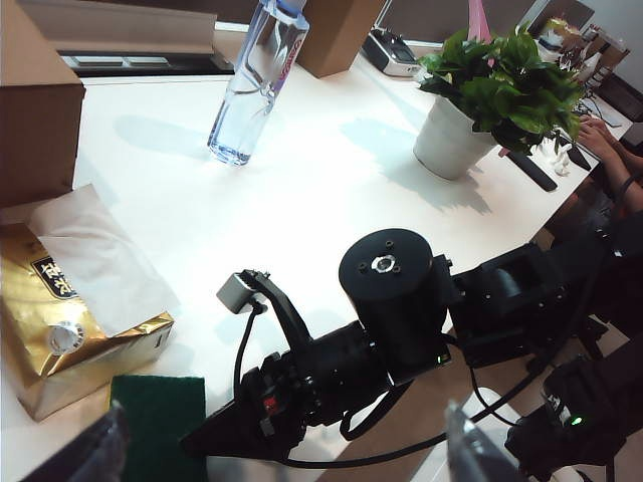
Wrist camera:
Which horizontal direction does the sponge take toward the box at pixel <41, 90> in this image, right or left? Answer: left
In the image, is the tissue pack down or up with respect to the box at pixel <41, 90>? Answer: down
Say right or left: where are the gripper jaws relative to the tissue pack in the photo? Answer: right
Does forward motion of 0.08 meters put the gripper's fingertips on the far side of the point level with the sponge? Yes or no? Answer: no
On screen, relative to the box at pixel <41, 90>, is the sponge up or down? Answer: down
